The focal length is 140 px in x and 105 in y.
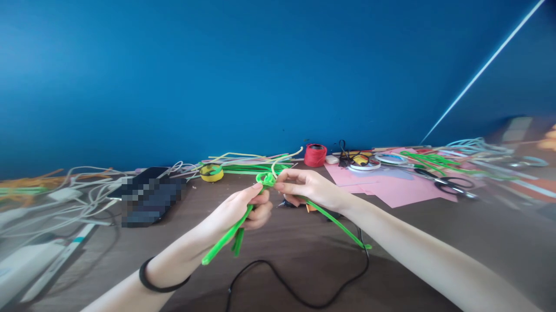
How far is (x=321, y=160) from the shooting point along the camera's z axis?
0.450 m

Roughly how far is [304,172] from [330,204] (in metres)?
0.065

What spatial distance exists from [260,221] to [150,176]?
0.426 m

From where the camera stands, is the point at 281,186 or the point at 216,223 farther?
the point at 281,186

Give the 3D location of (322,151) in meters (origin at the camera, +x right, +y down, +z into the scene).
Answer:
(0.156, -0.024, 0.435)

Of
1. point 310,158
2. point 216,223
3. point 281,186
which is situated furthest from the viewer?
point 310,158

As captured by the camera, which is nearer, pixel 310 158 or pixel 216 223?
pixel 216 223

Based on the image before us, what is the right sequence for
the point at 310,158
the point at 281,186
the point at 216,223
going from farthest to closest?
the point at 310,158 → the point at 281,186 → the point at 216,223

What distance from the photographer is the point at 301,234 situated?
268 millimetres

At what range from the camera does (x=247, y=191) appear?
177mm

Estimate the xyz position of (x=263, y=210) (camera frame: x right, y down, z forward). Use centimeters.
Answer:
(-1.3, 9.3, 18.0)

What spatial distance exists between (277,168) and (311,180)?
257mm

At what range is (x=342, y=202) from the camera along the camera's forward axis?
0.593ft

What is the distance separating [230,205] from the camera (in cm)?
17.0

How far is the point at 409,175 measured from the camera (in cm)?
41.2

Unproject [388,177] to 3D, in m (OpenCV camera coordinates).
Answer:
(0.340, 0.078, 0.408)

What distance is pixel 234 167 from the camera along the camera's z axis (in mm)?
474

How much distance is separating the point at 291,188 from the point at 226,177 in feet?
0.983

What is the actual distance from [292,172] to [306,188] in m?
0.040

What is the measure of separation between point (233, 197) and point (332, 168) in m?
0.380

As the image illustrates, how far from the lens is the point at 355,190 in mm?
365

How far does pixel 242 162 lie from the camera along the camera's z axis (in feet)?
1.557
